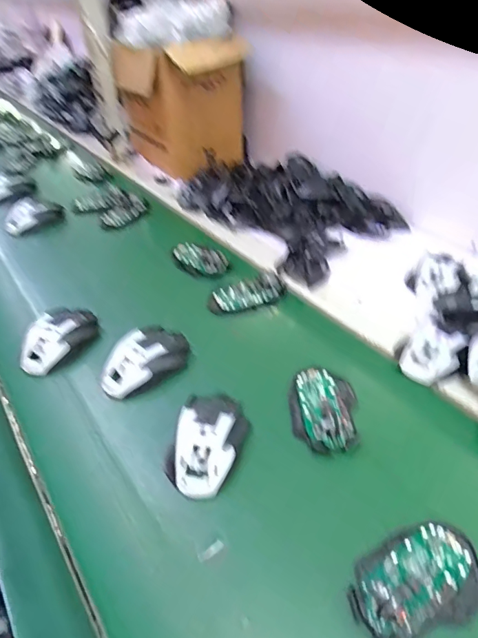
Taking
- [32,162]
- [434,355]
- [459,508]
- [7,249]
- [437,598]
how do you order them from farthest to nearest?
1. [32,162]
2. [7,249]
3. [459,508]
4. [434,355]
5. [437,598]

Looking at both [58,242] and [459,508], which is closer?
[459,508]

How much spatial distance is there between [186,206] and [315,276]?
1.183 ft

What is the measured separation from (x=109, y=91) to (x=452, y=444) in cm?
102.3

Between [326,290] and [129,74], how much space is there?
683 mm

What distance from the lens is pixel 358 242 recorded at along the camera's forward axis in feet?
2.561

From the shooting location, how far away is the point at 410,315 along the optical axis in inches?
24.88

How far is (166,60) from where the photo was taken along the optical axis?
0.890 meters

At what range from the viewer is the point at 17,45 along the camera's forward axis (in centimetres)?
235.3

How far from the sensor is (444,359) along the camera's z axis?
1.722 ft

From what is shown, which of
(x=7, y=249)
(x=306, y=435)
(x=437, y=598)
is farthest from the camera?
(x=7, y=249)

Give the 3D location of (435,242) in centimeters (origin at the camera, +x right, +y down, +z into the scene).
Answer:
(33.1, -12.8, 77.3)

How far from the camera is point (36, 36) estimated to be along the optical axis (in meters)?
2.215

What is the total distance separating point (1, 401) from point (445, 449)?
558mm

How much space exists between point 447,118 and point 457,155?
0.207 ft

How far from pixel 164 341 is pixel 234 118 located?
0.666m

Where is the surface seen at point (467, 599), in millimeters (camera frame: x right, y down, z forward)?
(176, 216, 354)

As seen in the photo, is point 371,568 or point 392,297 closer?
point 371,568

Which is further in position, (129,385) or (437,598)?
(129,385)

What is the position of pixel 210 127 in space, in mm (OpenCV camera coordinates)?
(-62, -418, 1002)

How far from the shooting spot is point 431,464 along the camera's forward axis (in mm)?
608

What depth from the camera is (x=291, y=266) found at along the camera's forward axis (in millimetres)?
719

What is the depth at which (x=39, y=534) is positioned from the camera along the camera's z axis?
0.418 m
